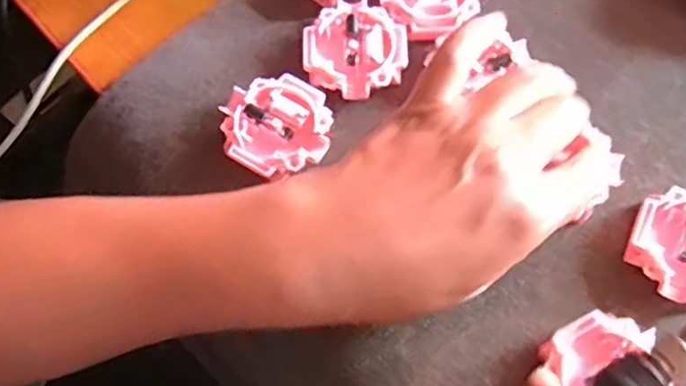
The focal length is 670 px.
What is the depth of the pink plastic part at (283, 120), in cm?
33.8
